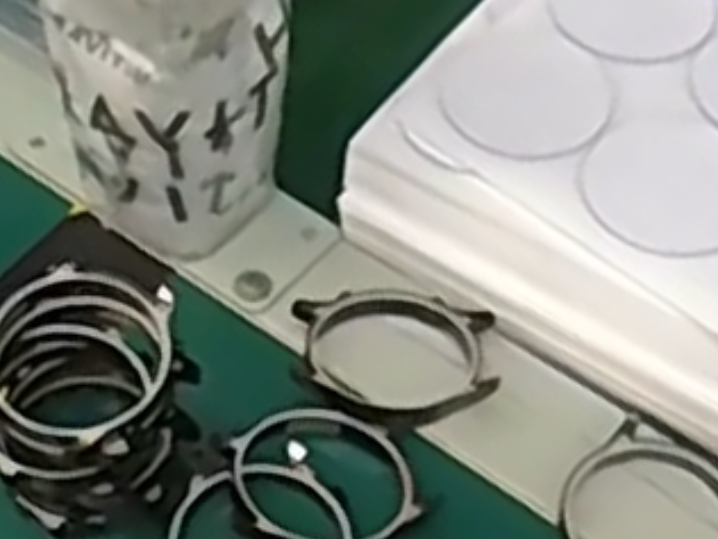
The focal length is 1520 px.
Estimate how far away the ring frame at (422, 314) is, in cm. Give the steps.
Edges: (304, 376), (497, 376)
Actual size ≈ 5.1 cm
Size in the image = 497 − 304 = 193 px
Depth = focal length × actual size / size in the image = 1520 × 5.1 / 193 = 40.2 cm
